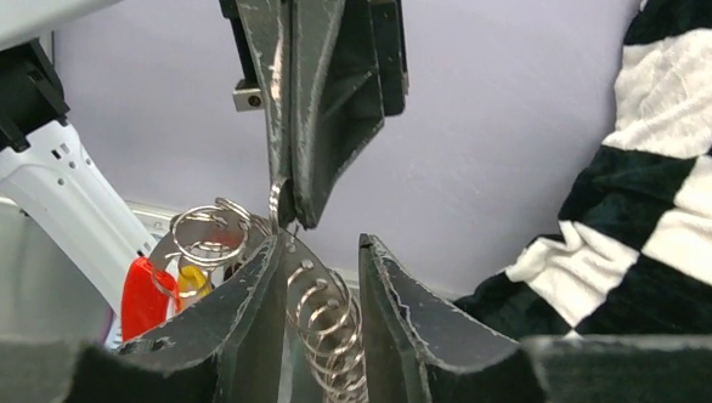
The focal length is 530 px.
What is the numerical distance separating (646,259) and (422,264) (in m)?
0.341

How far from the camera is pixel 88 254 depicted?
0.414 m

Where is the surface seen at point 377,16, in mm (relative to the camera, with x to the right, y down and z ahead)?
(8, -74, 208)

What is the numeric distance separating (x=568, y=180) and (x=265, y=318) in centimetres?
75.1

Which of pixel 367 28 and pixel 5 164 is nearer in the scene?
pixel 367 28

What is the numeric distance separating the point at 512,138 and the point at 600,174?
0.397 feet

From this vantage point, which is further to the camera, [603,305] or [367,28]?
[603,305]

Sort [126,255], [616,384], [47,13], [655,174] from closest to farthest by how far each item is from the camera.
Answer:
[616,384]
[47,13]
[126,255]
[655,174]

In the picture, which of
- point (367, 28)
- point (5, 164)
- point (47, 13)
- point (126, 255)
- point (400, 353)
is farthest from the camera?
point (126, 255)

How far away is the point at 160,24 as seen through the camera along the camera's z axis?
0.627 meters

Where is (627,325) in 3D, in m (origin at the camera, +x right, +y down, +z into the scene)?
(0.297, 0.136, 0.594)

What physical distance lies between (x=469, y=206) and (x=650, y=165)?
250 mm

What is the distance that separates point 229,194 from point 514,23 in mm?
452

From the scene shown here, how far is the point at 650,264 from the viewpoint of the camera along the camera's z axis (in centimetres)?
59.0

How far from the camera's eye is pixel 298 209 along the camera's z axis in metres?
0.170

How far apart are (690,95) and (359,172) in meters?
0.409

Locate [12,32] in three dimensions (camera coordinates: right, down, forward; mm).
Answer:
(-222, -110, 323)

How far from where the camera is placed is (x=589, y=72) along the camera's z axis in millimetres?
686

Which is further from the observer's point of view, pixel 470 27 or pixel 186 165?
pixel 186 165

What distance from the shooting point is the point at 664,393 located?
0.109 feet

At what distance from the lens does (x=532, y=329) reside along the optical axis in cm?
66.6

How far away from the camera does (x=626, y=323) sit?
0.595 meters

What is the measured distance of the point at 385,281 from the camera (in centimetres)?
11.0
